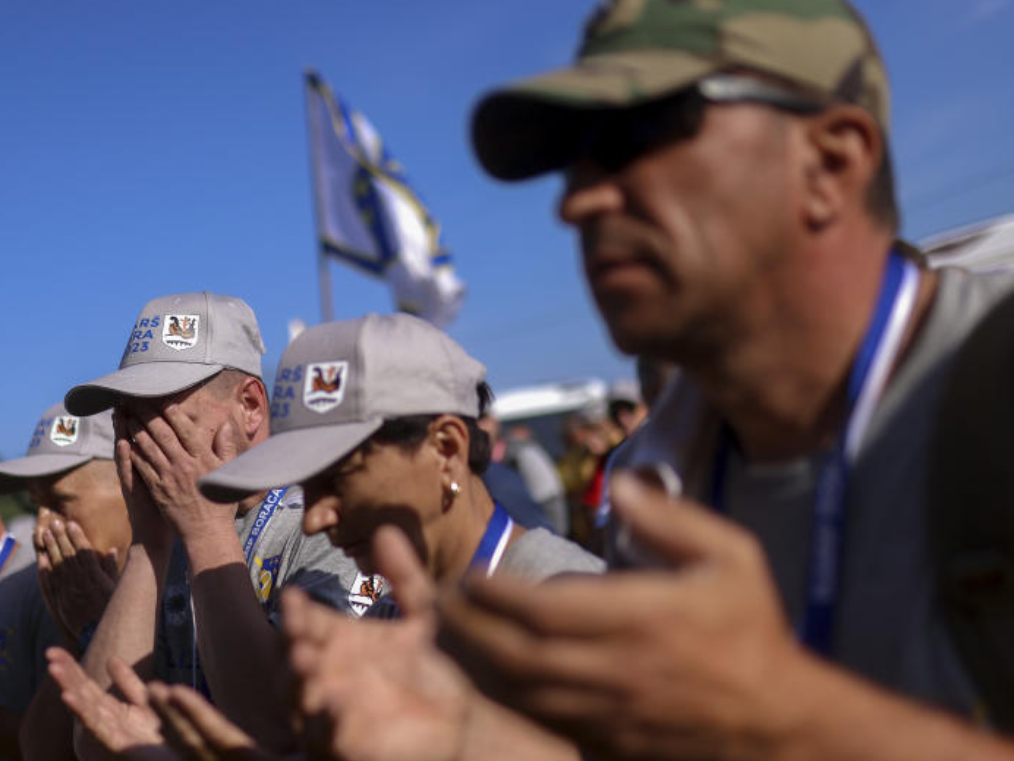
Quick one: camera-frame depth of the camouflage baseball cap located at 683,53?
Approx. 954 millimetres.
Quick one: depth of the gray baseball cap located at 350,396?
Approx. 1367 millimetres.
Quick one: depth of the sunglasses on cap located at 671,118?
Approx. 953 millimetres.
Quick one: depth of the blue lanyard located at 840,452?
Approx. 959 millimetres.
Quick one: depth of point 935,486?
Approx. 898 millimetres.
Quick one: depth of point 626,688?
Approx. 832 millimetres.
